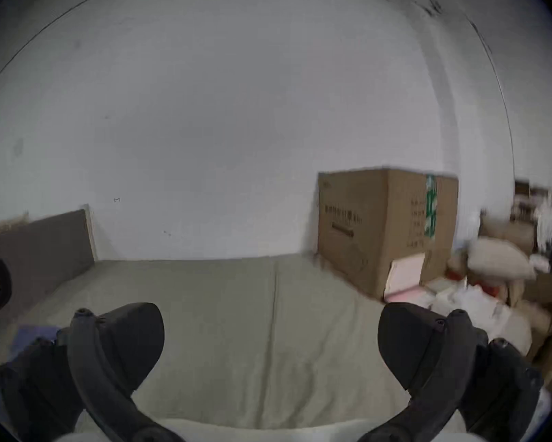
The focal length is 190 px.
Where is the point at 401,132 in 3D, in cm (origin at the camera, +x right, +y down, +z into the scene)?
(97.0, -66.9, 118.5)

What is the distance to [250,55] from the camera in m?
0.892

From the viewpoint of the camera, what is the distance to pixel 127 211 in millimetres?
947

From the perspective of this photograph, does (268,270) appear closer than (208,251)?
Yes

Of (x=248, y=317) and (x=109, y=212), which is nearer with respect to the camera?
(x=248, y=317)

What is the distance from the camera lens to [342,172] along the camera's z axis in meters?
0.876

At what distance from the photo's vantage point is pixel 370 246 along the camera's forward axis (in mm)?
688

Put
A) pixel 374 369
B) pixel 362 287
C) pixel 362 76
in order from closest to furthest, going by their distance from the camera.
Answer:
pixel 374 369 → pixel 362 287 → pixel 362 76

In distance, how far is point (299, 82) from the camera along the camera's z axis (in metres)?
0.989

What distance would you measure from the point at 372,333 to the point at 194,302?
623 mm

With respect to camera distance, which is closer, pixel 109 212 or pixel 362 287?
pixel 362 287

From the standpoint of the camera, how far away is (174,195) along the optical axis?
0.995 m

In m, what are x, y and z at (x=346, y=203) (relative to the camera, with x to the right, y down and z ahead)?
(0.326, -0.081, 0.855)

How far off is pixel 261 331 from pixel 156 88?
1.347 metres

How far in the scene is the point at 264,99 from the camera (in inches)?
38.60

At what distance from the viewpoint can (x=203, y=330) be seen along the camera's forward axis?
0.505 m

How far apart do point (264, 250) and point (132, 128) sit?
110.9 centimetres

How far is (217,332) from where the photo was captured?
19.81 inches

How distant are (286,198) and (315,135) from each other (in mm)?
428

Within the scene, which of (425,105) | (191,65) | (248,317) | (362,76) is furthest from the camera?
(425,105)

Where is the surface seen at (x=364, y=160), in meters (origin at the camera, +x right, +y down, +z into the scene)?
(0.594, -0.399, 1.178)

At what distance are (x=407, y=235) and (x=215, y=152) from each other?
100.6 cm

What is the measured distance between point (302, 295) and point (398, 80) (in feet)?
5.566
